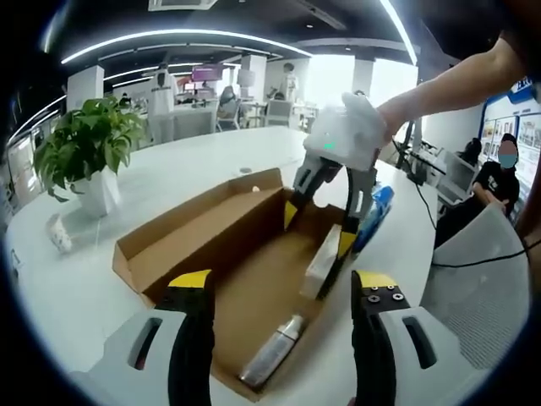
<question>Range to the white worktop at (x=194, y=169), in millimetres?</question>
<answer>567</answer>
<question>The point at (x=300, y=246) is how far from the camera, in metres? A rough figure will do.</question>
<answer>0.32</answer>
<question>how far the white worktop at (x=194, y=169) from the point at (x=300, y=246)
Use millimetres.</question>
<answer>449</answer>
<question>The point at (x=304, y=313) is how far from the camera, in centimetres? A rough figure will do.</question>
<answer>21</answer>
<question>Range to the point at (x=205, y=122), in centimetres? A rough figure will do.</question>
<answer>103</answer>
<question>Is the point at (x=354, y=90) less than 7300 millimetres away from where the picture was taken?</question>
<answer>yes</answer>
